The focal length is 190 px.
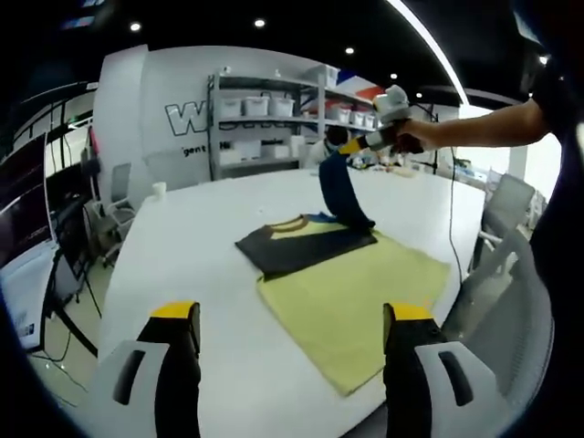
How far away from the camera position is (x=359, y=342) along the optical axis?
0.213m

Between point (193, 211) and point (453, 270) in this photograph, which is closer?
point (453, 270)

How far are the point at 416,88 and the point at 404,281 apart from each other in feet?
20.591

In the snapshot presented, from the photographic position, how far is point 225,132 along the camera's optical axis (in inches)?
96.01

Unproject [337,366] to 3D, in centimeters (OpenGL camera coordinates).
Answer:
(5.1, -18.1, -18.3)

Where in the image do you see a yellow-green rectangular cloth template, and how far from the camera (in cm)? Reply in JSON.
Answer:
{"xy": [350, 305], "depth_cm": 27.8}

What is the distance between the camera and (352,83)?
3.480 m

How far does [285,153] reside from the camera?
256.6 cm

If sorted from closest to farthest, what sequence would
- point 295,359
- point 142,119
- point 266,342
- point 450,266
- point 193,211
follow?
point 295,359, point 266,342, point 450,266, point 193,211, point 142,119

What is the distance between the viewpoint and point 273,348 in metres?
0.211

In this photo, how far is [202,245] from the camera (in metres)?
0.438

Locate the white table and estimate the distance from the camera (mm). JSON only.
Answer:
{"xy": [196, 245], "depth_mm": 434}

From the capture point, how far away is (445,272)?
0.322 metres

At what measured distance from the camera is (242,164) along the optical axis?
2.179m

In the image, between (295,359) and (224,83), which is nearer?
(295,359)

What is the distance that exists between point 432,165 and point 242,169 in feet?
8.347

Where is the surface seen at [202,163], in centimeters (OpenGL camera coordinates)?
(-129.4, 75.4, -239.0)

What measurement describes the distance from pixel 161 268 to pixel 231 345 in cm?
25.2

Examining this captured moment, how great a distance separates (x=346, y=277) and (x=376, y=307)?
0.284 feet

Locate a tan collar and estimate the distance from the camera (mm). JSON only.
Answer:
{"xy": [294, 224], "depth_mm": 542}
